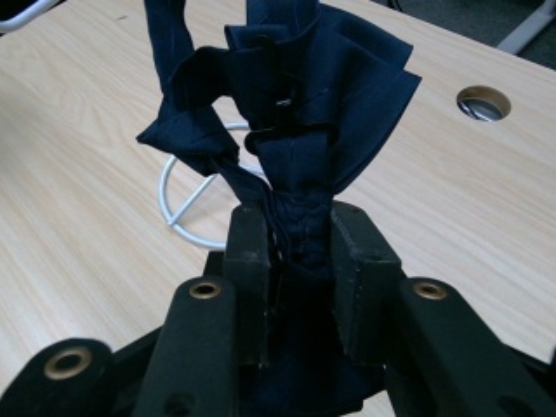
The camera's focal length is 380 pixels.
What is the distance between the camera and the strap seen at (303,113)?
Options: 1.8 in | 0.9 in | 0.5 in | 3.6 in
3.6 in
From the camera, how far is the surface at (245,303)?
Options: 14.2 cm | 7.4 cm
7.4 cm
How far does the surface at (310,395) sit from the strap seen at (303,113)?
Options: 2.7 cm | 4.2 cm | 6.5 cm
6.5 cm
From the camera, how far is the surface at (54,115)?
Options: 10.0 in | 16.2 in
16.2 in
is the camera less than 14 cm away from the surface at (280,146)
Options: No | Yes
Yes
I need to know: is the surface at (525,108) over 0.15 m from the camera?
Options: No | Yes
Yes
